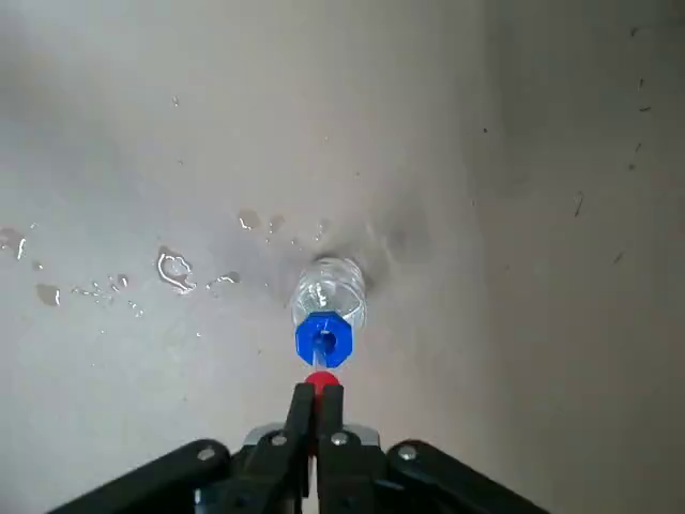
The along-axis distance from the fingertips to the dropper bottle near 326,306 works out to 12 centimetres.
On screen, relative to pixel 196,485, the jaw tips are higher.
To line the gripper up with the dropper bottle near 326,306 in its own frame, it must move 1 centimetre up.
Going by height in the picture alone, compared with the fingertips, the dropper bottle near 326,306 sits higher.
